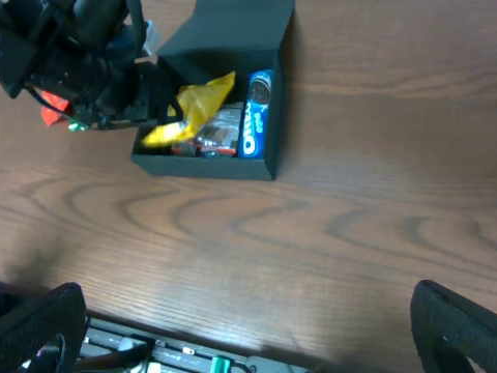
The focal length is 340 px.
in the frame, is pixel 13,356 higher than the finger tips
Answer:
No
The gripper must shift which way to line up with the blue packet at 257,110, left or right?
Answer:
Right
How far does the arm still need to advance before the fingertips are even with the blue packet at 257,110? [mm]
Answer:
425 millimetres
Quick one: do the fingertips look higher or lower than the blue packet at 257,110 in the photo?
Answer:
Lower
